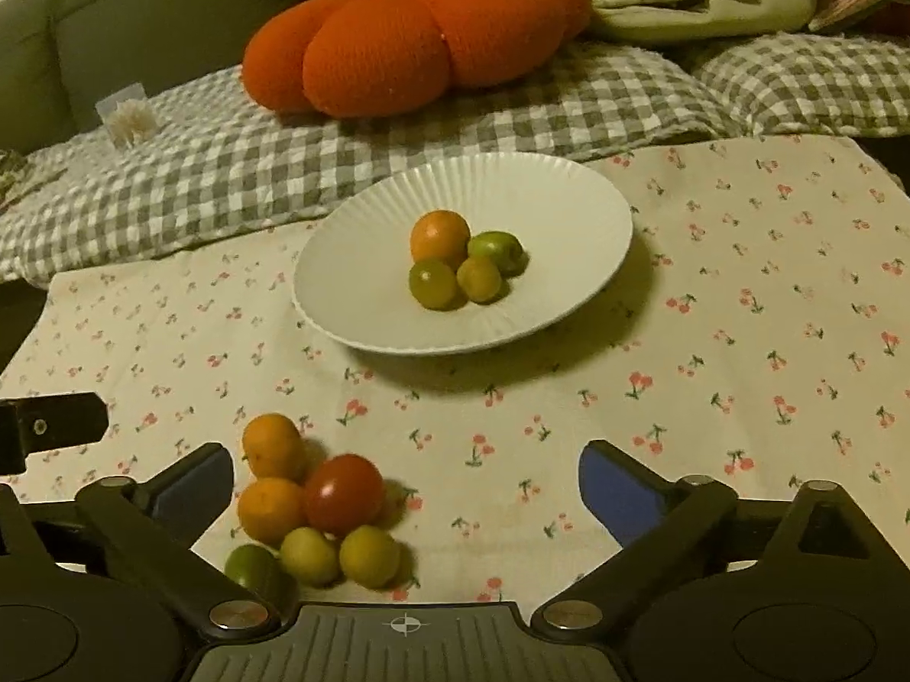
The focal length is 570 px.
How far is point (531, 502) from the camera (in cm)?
23.3
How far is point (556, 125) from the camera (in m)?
0.438
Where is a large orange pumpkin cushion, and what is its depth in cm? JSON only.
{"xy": [378, 46], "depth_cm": 42.3}
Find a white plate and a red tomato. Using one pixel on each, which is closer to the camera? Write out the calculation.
White plate: at (565, 211), depth ≈ 35.7 cm
Red tomato: at (344, 491), depth ≈ 23.4 cm
Depths: 23.4 < 35.7
Closer: red tomato
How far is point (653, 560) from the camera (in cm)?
6.6
